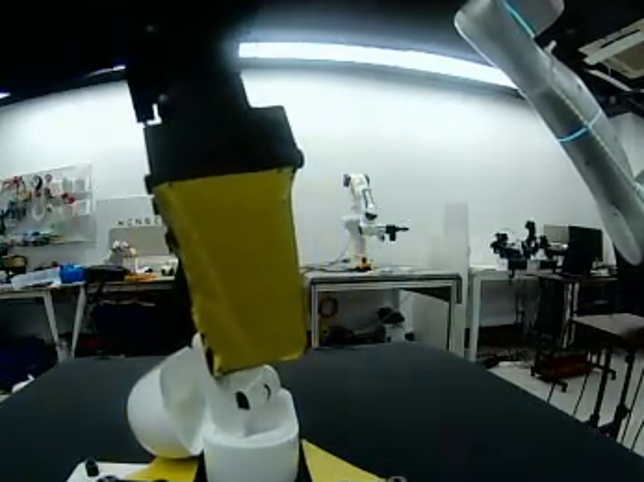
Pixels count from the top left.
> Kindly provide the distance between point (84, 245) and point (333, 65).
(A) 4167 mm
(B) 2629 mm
(B)
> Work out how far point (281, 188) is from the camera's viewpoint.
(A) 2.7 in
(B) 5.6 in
(A)
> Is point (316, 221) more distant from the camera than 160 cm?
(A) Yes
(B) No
(A)
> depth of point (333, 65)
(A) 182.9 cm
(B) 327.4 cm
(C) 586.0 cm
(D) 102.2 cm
(B)
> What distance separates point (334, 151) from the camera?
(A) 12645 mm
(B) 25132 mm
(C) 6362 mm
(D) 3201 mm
(D)
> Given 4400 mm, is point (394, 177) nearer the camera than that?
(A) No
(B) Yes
(B)
